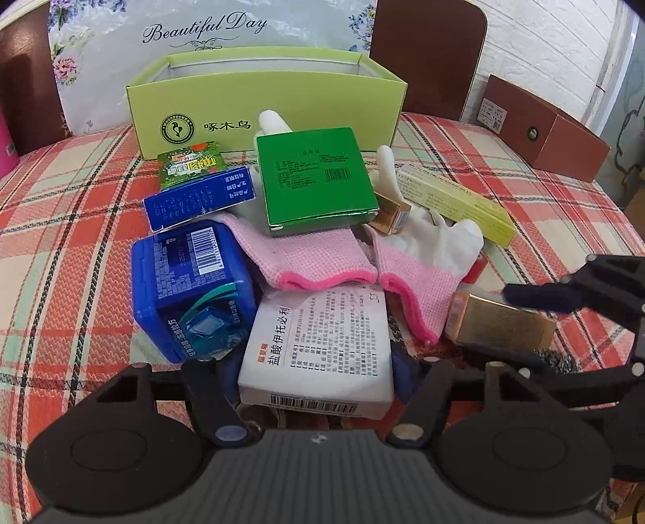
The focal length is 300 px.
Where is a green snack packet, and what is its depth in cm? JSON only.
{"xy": [191, 162], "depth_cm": 23.7}
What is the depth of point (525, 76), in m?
0.420
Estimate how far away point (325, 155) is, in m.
0.162
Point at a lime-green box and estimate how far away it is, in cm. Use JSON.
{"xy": [193, 97], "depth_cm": 22.4}
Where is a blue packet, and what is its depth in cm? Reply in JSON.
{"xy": [193, 301], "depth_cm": 12.0}
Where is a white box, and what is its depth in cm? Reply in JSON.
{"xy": [317, 353], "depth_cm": 12.1}
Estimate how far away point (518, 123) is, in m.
0.385
